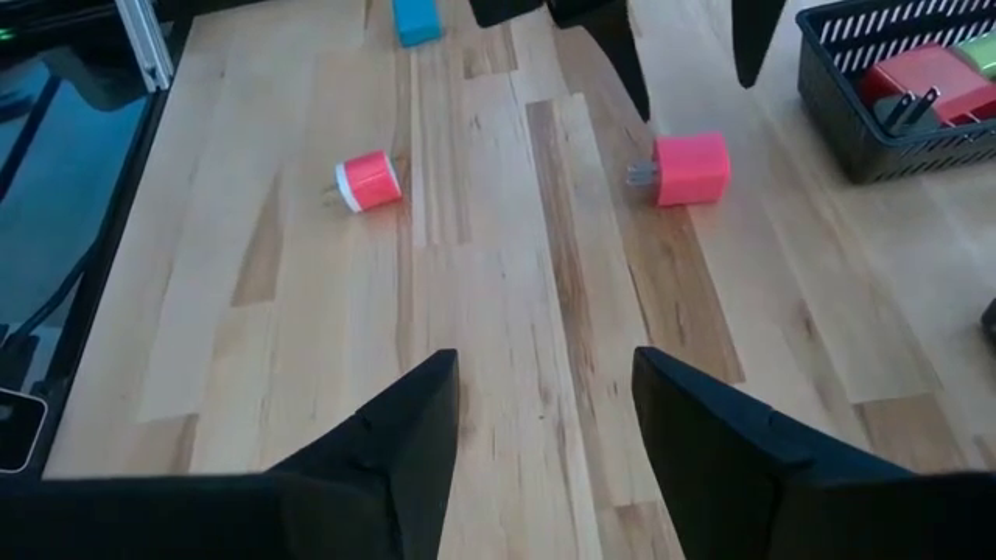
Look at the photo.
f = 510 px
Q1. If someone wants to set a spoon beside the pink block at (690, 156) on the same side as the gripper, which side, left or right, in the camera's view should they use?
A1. left

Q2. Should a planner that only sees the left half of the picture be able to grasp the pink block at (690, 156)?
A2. no

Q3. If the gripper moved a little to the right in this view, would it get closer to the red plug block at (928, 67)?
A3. yes

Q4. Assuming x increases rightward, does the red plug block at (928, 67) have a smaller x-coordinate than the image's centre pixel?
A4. no

